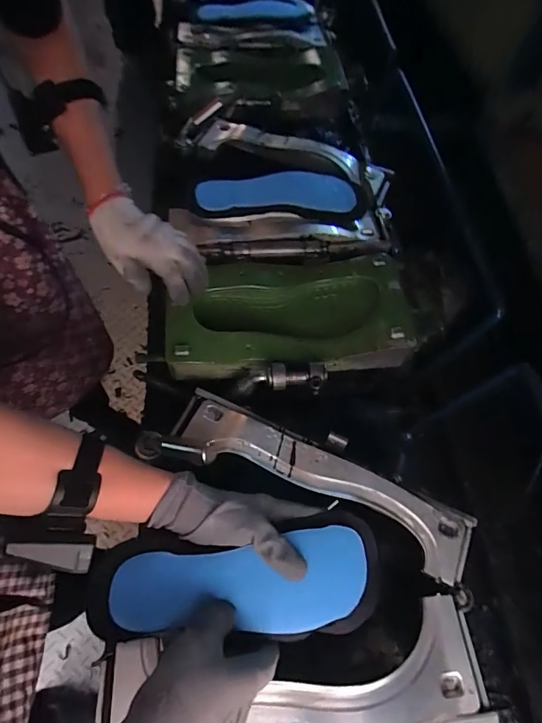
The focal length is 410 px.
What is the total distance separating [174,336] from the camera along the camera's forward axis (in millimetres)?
548

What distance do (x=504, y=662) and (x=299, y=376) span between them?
0.47m

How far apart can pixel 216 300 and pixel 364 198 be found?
317 mm

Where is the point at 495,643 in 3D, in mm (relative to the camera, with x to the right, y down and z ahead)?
(304, 382, 561)

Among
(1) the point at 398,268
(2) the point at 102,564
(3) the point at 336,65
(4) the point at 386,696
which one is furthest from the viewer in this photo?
(3) the point at 336,65

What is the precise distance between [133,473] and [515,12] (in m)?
1.54

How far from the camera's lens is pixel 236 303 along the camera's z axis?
619 millimetres

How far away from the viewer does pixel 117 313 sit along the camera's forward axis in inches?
62.40

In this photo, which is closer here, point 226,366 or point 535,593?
point 226,366

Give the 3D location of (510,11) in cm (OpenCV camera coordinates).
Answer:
(66.3, -96.8, 114.7)

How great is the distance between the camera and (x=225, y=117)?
0.82 meters

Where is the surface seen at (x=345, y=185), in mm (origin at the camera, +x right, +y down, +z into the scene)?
(122, -290, 684)

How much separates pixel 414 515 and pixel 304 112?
2.541ft

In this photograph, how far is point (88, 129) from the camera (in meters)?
0.52

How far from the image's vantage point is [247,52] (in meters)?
0.89

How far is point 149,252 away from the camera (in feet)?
1.81

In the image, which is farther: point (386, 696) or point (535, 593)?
point (535, 593)

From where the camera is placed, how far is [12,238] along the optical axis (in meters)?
0.51

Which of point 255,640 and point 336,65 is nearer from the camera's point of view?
point 255,640

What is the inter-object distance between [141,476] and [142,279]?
0.29 m

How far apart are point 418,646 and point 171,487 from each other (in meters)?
0.29

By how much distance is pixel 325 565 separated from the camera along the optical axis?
1.394ft

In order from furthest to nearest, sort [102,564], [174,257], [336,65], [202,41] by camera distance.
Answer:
[202,41]
[336,65]
[102,564]
[174,257]
